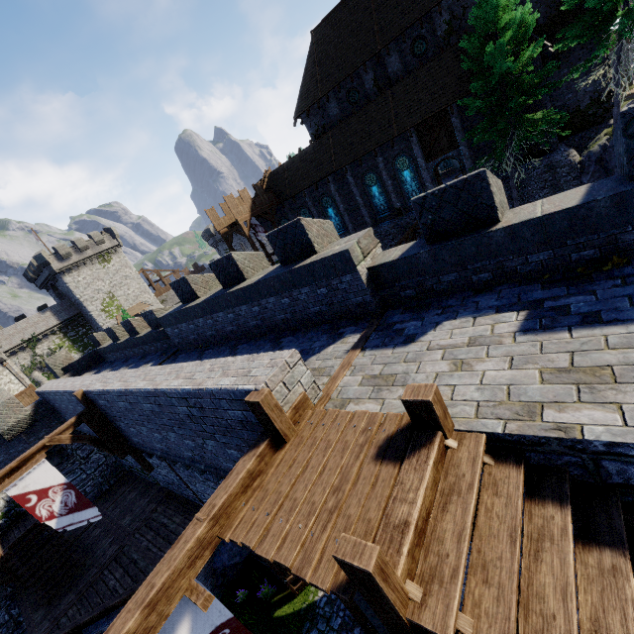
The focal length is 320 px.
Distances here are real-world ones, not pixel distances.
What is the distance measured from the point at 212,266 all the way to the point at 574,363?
965cm

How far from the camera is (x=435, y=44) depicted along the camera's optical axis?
22.8m

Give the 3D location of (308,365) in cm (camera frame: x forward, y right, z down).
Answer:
(679, -18, 103)

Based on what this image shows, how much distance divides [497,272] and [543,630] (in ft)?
16.3

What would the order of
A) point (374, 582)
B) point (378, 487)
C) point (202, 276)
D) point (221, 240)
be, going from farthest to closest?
point (221, 240)
point (202, 276)
point (378, 487)
point (374, 582)

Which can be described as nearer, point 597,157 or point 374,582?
point 374,582

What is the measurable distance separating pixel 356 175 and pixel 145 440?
25676 mm

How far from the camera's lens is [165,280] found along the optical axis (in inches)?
2313

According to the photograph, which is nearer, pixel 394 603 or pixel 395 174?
pixel 394 603

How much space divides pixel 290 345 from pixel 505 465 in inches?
225

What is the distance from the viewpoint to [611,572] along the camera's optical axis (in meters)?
2.50

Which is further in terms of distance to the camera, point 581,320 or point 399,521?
point 581,320

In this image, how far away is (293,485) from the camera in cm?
387

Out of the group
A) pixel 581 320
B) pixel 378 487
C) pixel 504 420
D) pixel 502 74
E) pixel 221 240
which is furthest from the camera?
pixel 221 240

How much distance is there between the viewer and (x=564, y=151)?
20.1 meters

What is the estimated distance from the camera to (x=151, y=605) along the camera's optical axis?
3.11 meters

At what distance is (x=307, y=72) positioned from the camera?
29203mm

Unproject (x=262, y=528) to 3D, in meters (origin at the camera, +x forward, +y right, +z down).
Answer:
(3.49, -0.60, 2.33)

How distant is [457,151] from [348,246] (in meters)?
21.5

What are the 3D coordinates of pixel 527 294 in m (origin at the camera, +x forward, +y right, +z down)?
(5.20, 3.46, -0.37)

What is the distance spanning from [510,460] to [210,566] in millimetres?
14945

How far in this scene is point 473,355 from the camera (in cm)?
455

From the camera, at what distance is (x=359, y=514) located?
10.2 ft
